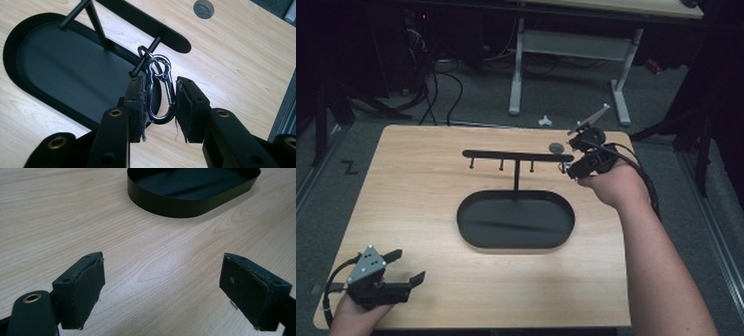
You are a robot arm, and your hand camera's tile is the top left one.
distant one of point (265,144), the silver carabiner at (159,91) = silver carabiner at (159,91)
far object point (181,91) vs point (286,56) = point (286,56)
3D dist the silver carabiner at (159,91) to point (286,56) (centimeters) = 31.0
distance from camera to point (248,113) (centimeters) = 32.1
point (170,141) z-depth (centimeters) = 29.6
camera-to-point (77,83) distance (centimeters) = 29.2
